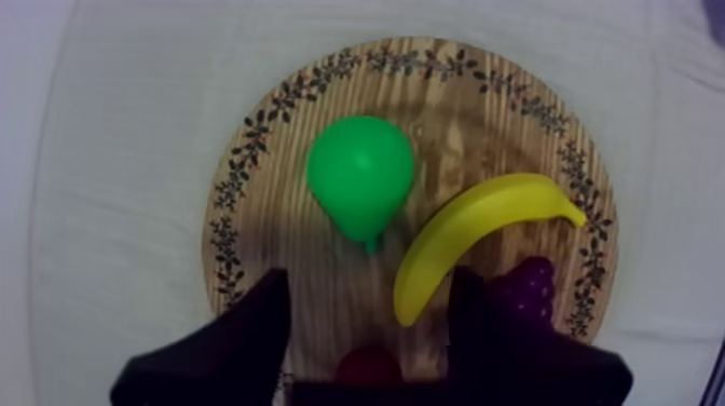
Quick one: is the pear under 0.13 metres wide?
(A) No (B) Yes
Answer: (B)
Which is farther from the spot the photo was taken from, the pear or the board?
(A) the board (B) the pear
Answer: (A)
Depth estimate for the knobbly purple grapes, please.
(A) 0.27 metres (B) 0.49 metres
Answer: (A)
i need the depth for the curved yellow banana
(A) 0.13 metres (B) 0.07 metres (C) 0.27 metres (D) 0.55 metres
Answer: (C)
